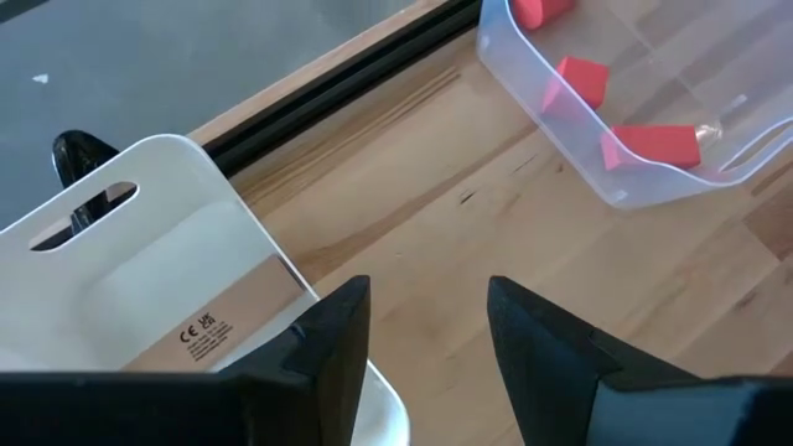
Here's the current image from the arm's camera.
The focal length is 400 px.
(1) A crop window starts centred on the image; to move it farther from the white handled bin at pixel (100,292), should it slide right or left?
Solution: right
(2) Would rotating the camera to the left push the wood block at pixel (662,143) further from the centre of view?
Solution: yes
